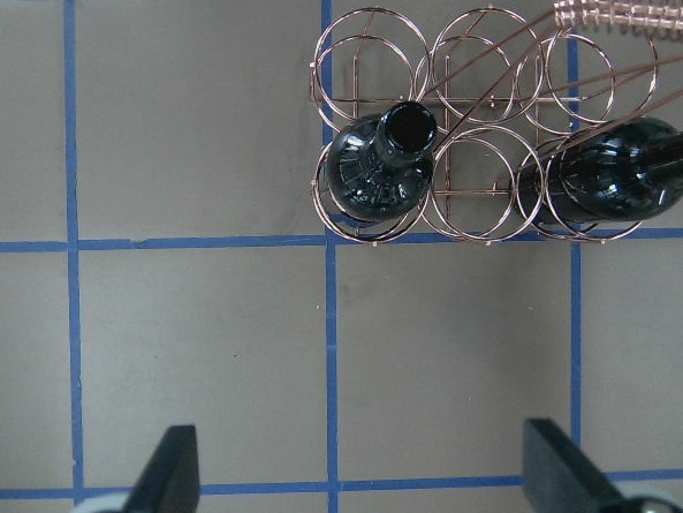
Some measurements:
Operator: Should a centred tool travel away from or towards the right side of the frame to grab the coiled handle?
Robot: towards
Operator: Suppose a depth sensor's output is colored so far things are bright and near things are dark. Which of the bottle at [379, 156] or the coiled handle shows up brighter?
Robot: the bottle
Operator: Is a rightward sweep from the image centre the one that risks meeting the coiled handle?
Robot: yes
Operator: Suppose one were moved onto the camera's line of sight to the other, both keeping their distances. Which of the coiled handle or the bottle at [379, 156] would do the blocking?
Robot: the coiled handle
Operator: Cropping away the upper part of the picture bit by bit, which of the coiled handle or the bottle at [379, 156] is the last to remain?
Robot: the bottle
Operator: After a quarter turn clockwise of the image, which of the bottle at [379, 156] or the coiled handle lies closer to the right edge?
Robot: the coiled handle
